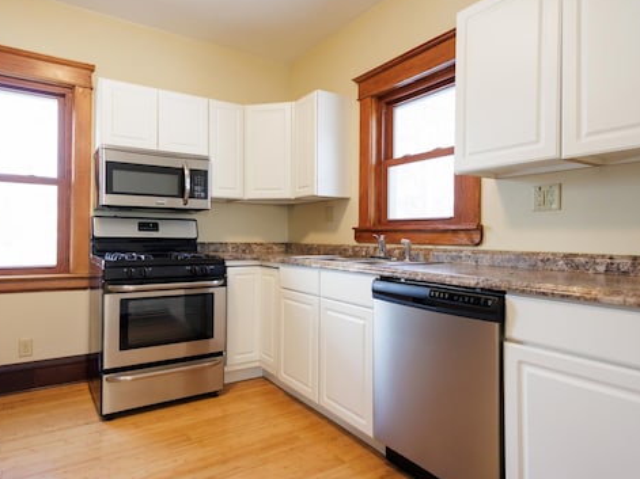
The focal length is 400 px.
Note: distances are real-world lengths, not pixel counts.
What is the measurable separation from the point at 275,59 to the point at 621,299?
3.23 m

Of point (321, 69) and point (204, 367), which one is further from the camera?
point (321, 69)

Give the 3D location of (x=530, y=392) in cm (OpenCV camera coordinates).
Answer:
(64, 47, 131)

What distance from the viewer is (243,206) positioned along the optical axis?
3398 mm

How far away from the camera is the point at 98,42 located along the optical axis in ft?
8.95

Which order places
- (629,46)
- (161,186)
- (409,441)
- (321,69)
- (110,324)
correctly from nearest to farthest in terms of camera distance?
(629,46) < (409,441) < (110,324) < (161,186) < (321,69)

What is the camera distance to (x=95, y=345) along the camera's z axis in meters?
2.28

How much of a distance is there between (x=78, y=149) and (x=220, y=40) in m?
1.43

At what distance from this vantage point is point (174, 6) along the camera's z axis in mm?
2680

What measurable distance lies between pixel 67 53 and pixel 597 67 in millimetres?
2982

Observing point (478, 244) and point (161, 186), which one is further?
point (161, 186)

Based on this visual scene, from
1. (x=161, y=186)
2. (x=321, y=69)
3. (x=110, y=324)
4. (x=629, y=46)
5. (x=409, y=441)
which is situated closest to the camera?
(x=629, y=46)

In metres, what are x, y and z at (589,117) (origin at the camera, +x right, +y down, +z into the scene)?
(0.94, -0.43, 1.50)

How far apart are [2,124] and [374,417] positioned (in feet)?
9.29

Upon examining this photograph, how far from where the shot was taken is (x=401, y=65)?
255cm

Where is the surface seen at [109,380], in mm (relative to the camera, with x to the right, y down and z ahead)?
(-1147, 769, 2102)

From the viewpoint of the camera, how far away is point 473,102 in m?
1.85

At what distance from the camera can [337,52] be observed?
3107mm

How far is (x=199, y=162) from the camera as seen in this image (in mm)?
2752

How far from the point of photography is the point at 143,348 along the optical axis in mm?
2214

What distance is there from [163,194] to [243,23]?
1.44 m

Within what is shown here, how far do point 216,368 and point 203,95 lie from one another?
2.12 m
